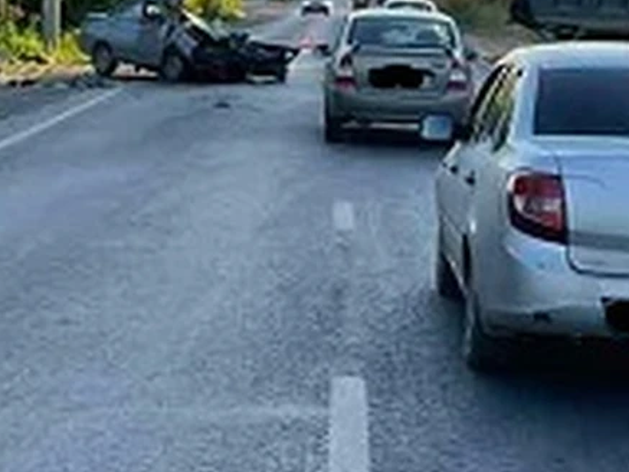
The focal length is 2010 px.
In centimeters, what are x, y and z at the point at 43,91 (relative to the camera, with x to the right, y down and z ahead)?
(-448, -240, 3338)

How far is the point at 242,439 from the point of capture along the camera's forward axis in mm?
7716

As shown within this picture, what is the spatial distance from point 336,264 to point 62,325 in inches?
115

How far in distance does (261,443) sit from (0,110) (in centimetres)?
2101

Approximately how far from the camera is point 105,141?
2276 cm

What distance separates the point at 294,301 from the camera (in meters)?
11.2

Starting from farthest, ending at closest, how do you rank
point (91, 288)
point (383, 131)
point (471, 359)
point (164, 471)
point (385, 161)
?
point (383, 131) → point (385, 161) → point (91, 288) → point (471, 359) → point (164, 471)

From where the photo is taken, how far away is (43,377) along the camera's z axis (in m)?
8.88

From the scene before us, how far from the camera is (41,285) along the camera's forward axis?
11549 mm

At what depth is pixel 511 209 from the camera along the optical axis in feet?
28.1

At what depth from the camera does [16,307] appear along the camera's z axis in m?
10.8

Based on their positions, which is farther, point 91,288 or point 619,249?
point 91,288

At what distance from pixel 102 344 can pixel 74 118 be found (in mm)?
17197

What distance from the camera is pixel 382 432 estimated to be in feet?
25.8

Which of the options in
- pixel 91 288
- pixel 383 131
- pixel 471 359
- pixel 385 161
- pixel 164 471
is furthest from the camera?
pixel 383 131

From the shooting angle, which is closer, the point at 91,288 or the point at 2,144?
the point at 91,288

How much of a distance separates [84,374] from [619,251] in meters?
2.43

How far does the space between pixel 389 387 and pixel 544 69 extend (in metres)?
1.76

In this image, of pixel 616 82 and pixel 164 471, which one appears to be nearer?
pixel 164 471

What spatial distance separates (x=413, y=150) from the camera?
73.8ft

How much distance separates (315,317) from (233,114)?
695 inches

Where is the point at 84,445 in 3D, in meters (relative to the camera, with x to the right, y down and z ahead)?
(-0.86, 0.79, 7.58)

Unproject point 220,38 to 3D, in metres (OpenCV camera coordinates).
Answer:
(-1.74, -3.68, 37.36)
